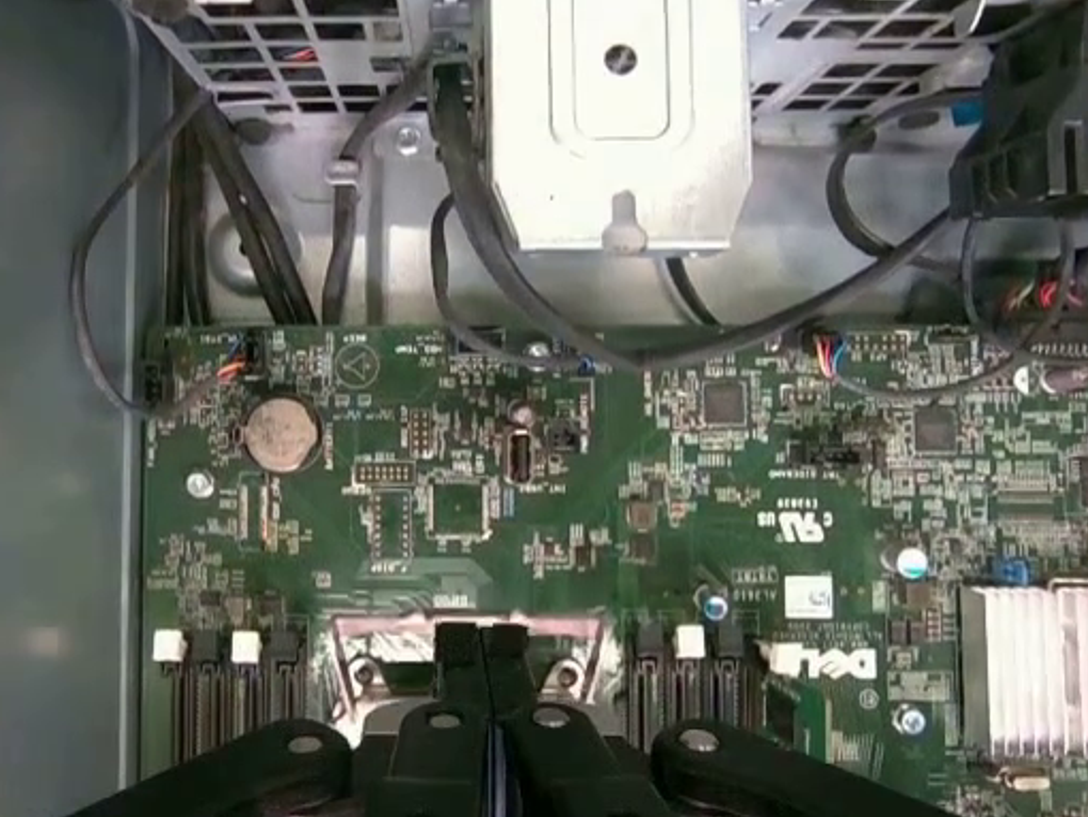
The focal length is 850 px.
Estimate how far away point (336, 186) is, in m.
0.255
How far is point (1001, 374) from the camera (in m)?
0.233
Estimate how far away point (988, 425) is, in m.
0.232
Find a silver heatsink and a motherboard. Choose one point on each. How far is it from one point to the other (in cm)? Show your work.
Silver heatsink: pixel (1037, 649), depth ≈ 22.0 cm
Motherboard: pixel (867, 581), depth ≈ 23.1 cm
Gap across the image ≈ 4.3 cm
Depth gap = 23.1 - 22.0 = 1.1 cm
Distance = √(gap across the image² + depth gap²) = √(4.3² + 1.1²) = 4.4 cm
